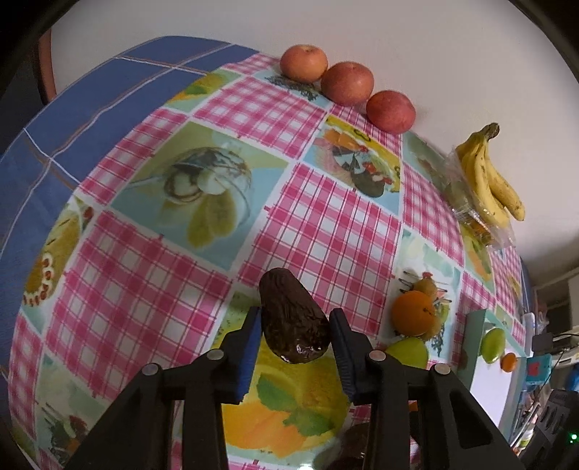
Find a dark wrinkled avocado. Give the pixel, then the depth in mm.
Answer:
(292, 321), 102 mm

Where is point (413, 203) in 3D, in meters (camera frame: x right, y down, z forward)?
(0.143, -0.060, 0.232)

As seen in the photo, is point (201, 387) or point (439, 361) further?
point (439, 361)

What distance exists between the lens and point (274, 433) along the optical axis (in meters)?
0.116

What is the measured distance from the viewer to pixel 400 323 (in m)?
0.160

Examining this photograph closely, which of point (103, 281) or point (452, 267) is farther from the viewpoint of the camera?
point (452, 267)

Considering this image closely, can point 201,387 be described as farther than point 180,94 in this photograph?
No

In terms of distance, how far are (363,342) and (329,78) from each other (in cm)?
32.7

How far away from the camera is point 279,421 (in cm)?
12.1

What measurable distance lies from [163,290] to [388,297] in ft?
0.589

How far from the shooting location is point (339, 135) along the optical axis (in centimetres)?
23.1

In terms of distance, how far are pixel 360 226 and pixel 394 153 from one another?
0.162 m

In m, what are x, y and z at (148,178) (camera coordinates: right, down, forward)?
(-0.118, -0.062, 0.146)

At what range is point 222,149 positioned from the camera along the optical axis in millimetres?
176

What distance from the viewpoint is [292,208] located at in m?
0.178

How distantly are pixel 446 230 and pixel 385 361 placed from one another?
252 mm

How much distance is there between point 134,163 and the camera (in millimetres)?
145

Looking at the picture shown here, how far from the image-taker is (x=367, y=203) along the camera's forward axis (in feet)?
0.677
